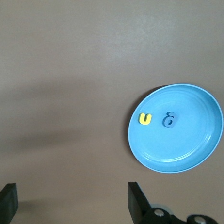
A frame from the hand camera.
### Do I correct left or right to get aligned with the light blue plate seen at (191, 155)?
I'd say right.

### Would a 20 cm advance of the TCP along its approach vector fall short of the blue letter seen at (169, 120)? Reply YES or NO.
YES

### how far till the fingertips are even with the light blue plate seen at (191, 155)
Answer in cm. A rough figure will do.
I'd say 25 cm.

### how to center the jaws on the blue letter seen at (169, 120)? left or right, up or down, how much
Answer in cm. A rough figure will do.
Slide 19 cm to the right and 3 cm up.

